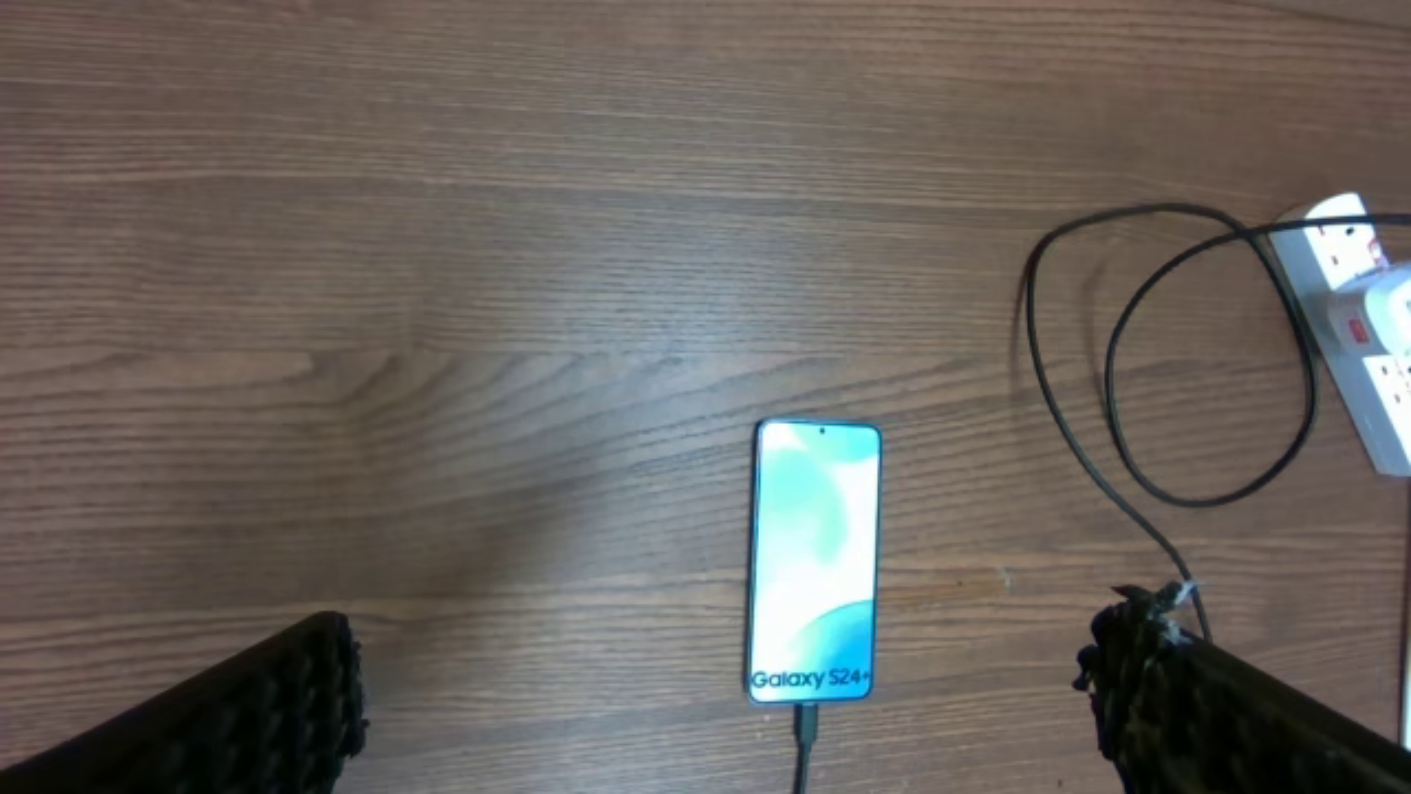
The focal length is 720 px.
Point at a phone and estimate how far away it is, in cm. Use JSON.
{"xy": [816, 455], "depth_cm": 40.7}
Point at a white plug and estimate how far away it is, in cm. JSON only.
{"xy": [1350, 285], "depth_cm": 47.2}
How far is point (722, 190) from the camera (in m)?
0.409
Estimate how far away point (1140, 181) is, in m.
0.480
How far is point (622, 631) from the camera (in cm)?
38.5
